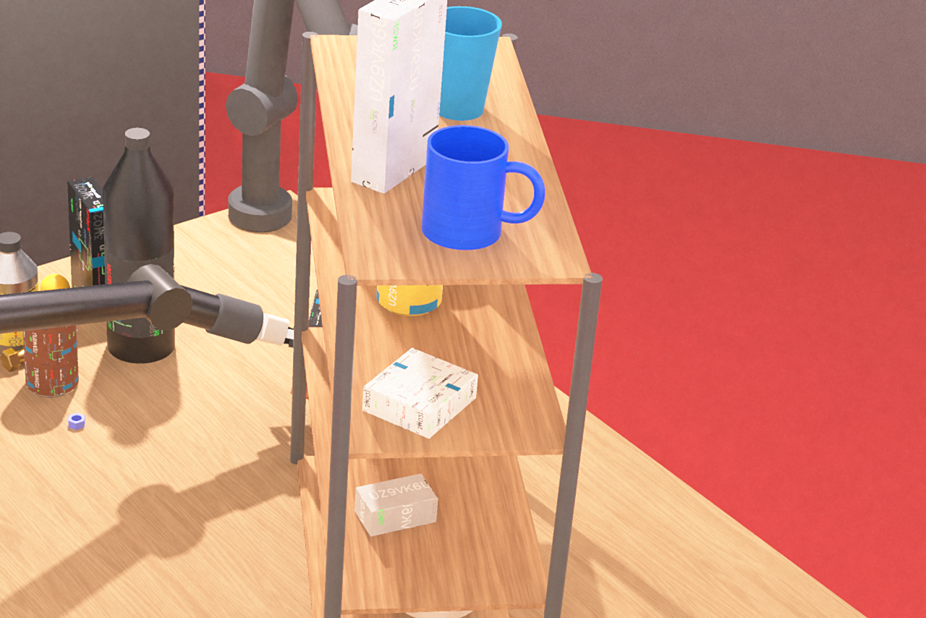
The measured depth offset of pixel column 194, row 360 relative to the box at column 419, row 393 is 0.75 meters.
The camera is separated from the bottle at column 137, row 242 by 2.52 meters.
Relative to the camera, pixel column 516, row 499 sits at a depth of 2.11 meters.
